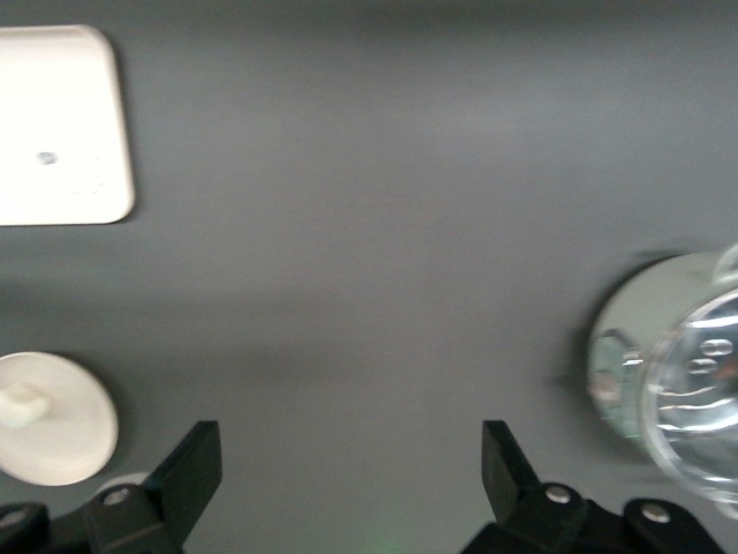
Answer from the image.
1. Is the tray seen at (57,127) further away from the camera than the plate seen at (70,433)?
No.
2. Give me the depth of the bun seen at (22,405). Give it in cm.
Estimated at 58.1 centimetres.
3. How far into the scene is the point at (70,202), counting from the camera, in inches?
Approximately 21.6 inches.
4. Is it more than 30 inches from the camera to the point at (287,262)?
No.
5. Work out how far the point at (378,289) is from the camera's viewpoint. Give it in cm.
Maybe 56.2 centimetres.
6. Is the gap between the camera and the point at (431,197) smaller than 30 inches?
Yes.
